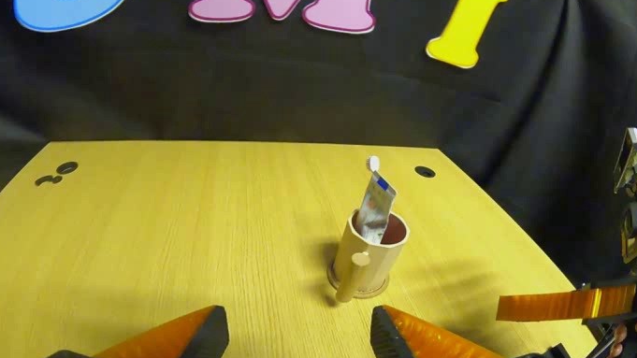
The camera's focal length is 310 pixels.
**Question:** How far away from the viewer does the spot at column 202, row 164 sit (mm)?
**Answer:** That's 578 millimeters.

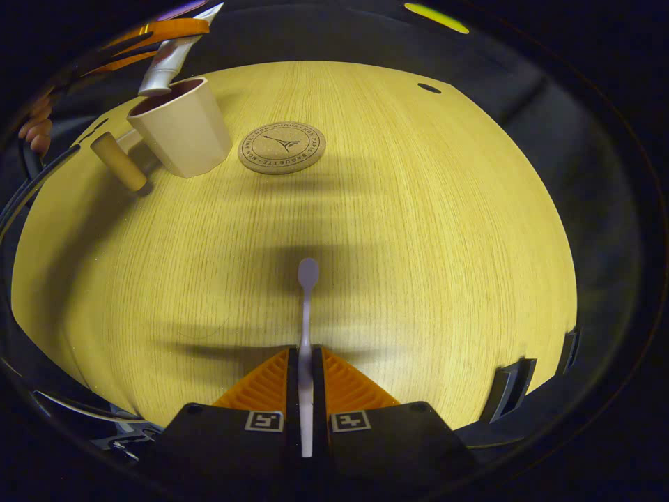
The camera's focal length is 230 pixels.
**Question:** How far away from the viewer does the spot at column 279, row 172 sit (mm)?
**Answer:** That's 193 millimeters.

